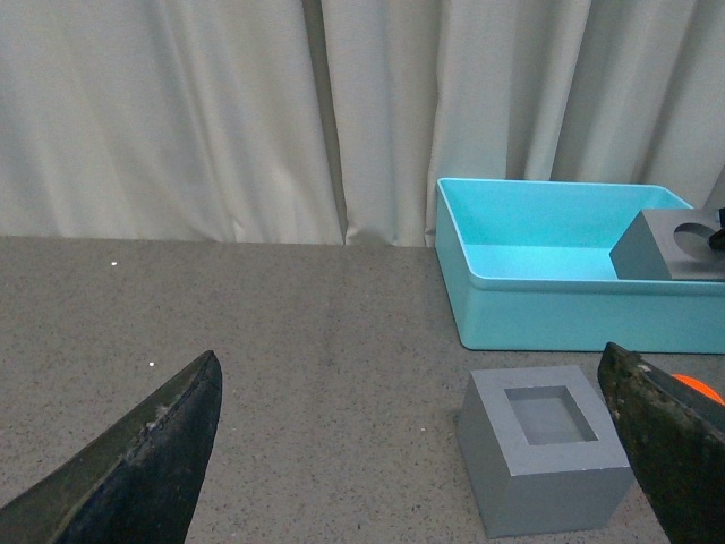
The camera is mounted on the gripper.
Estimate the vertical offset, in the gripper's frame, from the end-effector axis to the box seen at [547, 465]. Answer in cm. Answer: The gripper's vertical error to the box seen at [547, 465], expressed in its own frame, is 18.0 cm down.
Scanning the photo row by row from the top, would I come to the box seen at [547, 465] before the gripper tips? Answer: No.
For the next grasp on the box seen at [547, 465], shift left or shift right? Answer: To grasp the box seen at [547, 465], the jaws have to slide right.
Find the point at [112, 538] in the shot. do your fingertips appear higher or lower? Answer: The fingertips are higher in the shot.
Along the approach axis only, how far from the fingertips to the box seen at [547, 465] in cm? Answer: In the gripper's forward direction, the gap from the tips to the box seen at [547, 465] measures 11.0 cm.
